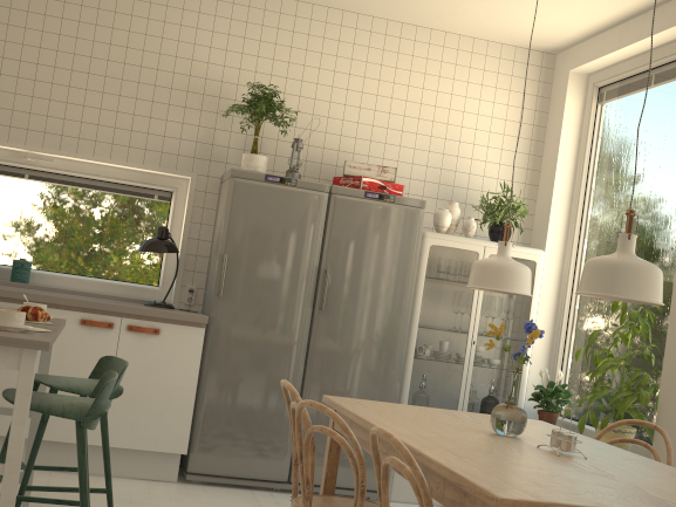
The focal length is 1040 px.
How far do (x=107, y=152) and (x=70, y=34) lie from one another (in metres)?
0.71

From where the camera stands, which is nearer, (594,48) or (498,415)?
(498,415)

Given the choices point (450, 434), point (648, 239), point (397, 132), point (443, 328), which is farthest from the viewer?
point (397, 132)

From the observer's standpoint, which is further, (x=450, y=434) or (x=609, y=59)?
(x=609, y=59)

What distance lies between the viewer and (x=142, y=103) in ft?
20.3

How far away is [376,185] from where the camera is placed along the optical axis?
6.03 metres

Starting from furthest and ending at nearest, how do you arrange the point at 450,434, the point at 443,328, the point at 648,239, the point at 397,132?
the point at 397,132, the point at 443,328, the point at 648,239, the point at 450,434

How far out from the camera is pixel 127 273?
20.7ft

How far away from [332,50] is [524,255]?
5.66 ft

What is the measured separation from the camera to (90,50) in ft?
20.1

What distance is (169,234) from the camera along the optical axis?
19.8ft

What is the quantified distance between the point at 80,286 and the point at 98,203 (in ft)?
1.68

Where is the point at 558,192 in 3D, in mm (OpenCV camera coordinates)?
(1381, -382, 6489)

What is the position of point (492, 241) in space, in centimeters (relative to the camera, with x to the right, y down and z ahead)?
(92, -7, 618)

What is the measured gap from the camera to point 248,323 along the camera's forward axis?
227 inches

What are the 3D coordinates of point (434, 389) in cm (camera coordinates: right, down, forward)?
(56, 80, 607)

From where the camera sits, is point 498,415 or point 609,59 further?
point 609,59

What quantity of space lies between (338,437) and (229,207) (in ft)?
9.98

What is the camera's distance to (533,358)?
253 inches

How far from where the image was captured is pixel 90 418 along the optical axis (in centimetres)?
344

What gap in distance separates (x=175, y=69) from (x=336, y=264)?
1.54 metres

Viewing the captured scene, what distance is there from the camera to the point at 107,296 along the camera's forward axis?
6109mm

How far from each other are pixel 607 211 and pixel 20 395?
12.8 feet
